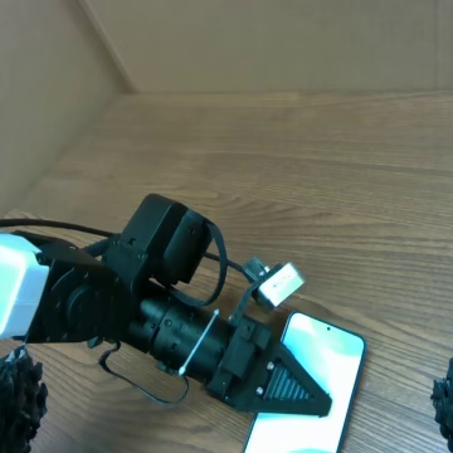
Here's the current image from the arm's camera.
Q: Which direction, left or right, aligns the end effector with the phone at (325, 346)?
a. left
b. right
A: b
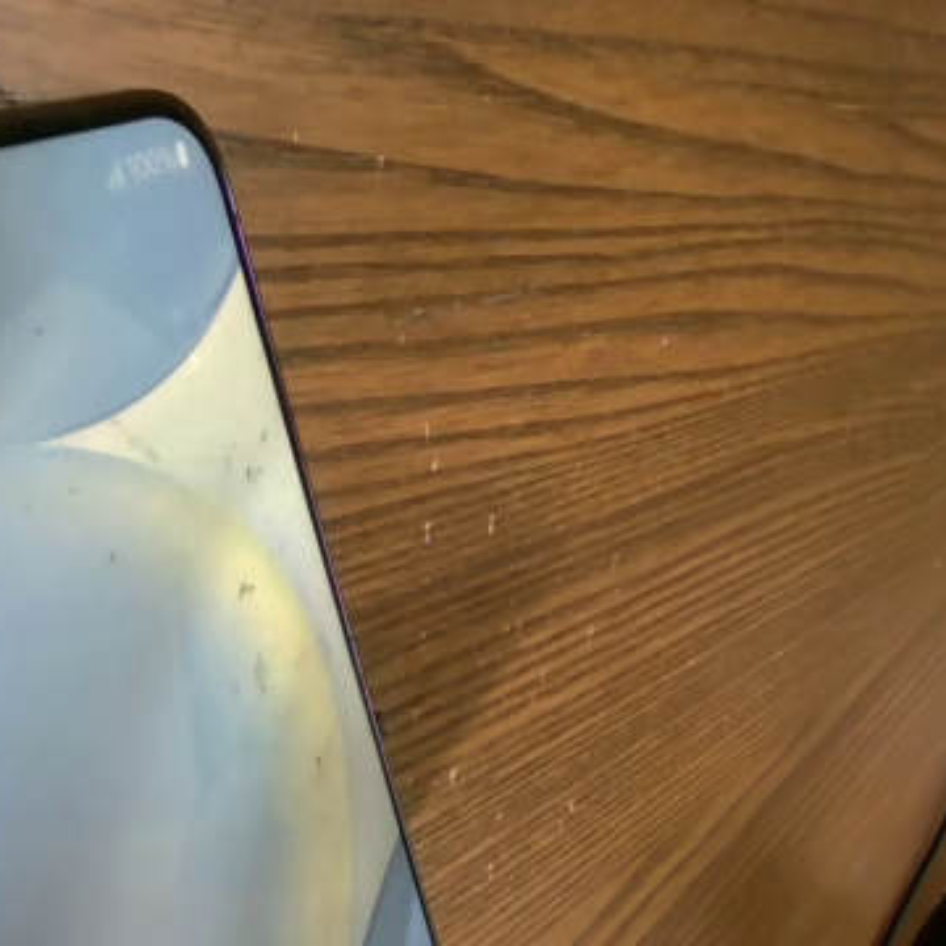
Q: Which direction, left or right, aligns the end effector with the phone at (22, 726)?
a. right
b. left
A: b
